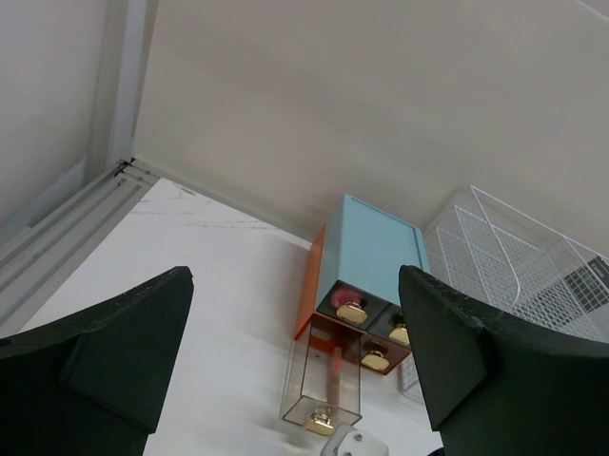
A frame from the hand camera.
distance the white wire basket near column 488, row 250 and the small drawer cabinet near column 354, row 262 Approximately 38 centimeters
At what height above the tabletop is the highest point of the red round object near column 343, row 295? Approximately 13 centimeters
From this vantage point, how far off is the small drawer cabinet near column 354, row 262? Approximately 52 centimeters
